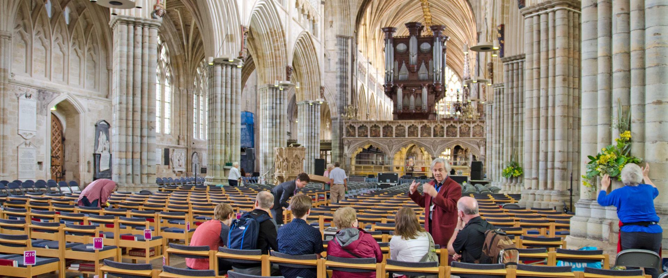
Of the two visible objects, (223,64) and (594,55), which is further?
(223,64)

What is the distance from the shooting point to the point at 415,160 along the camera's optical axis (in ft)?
137

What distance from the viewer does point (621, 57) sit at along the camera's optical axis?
7543mm

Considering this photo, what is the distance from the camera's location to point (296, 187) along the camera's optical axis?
25.6 ft

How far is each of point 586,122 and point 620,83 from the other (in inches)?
41.9

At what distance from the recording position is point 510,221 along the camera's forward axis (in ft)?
25.6

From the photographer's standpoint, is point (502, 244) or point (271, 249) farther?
point (271, 249)

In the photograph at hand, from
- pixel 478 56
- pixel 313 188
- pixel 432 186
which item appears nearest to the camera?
pixel 432 186

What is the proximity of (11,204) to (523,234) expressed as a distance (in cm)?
950

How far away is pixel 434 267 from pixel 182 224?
17.5 feet

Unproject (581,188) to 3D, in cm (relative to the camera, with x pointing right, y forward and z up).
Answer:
(396, 848, -80)

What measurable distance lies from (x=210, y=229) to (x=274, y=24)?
24158mm

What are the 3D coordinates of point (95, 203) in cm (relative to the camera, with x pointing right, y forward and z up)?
(-441, 977, -120)

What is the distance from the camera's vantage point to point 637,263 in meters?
4.57

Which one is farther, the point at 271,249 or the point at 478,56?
the point at 478,56

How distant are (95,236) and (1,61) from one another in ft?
56.2

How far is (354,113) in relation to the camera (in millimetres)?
38125

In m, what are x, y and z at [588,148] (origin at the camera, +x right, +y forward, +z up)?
(4.02, 8.36, -0.16)

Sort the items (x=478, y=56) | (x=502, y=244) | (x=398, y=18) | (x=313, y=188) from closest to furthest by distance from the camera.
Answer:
(x=502, y=244)
(x=313, y=188)
(x=478, y=56)
(x=398, y=18)

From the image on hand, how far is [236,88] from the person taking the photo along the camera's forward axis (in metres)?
23.2

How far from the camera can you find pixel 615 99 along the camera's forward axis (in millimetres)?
7621

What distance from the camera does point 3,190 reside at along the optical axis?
16.7 metres

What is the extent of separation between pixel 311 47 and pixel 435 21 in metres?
31.5
